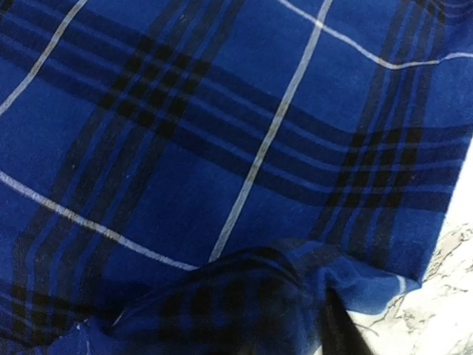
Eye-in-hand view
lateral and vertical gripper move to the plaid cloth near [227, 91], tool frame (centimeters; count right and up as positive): (-2.4, 4.9)
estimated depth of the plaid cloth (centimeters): 13.2
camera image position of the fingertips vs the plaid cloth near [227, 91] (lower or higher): lower
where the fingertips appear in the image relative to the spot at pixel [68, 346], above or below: above
